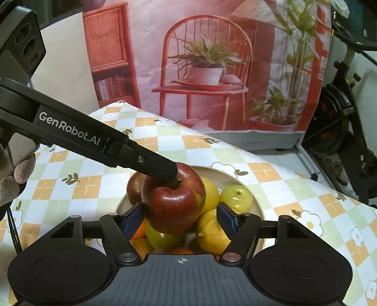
farther target (the lemon seen at x=211, y=231, the spot at pixel x=236, y=115):
The spot at pixel x=236, y=115.
the cream bowl seen at x=254, y=202 or the spot at pixel x=249, y=187 farther away:
The spot at pixel x=249, y=187.
sensor-to-spot at pixel x=309, y=94 distance:
758 mm.
depth of the big red apple seen at x=171, y=204:
117 mm.
viewer distance to the red printed backdrop seen at x=207, y=70:
704 mm.
the spot at pixel x=131, y=114 camera distance:
493 mm.
lens-to-spot at pixel x=162, y=222 distance:
122 mm.
relative depth the spot at pixel x=329, y=177 wrt the spot at pixel x=165, y=199:
740 mm.
